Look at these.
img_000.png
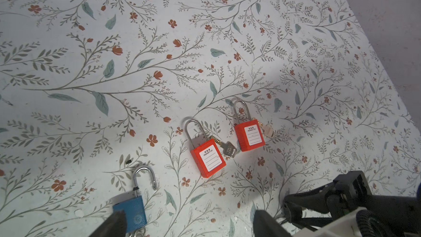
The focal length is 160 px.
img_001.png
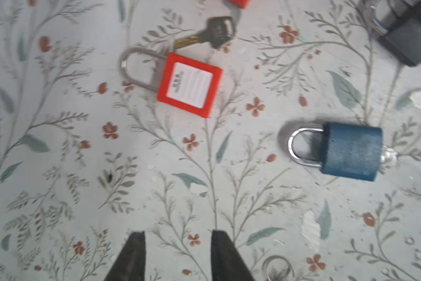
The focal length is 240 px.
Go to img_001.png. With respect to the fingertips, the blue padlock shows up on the right side of the frame.
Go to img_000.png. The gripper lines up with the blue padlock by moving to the left.
